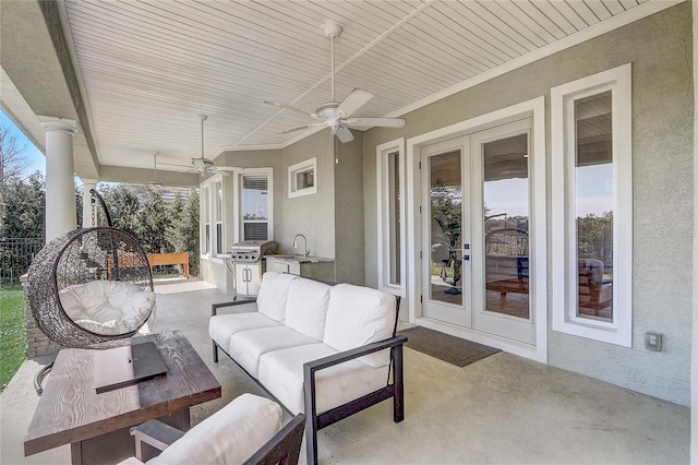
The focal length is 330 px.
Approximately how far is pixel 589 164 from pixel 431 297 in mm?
2434

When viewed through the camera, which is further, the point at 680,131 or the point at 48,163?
the point at 48,163

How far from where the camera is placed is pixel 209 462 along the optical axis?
2.80 feet

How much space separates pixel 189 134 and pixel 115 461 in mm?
5369

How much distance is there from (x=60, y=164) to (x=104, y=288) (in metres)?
1.80

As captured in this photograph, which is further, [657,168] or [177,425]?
[657,168]

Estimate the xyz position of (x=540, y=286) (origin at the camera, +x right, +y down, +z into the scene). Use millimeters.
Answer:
(1894, 534, 3303)

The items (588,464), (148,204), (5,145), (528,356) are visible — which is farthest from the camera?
(148,204)

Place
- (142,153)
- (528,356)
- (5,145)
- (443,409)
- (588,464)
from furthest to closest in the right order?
(142,153) → (5,145) → (528,356) → (443,409) → (588,464)

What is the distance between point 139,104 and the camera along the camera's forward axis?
4.48 metres

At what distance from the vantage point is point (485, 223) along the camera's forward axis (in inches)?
155

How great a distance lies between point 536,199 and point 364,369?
2.43 meters

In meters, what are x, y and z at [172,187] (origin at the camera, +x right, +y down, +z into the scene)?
(-4.83, -1.24, 9.16)

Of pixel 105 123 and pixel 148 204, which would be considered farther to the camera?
pixel 148 204

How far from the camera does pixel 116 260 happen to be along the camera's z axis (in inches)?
117

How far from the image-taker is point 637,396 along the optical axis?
2.60m

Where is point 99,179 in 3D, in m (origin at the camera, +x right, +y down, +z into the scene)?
(-6.00, -1.27, 8.04)

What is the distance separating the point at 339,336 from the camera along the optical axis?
2486mm

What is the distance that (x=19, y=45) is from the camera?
213cm

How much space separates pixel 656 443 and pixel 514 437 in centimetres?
83

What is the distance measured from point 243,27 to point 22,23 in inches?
56.3

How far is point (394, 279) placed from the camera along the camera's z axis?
202 inches

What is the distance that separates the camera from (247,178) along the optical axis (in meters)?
6.85
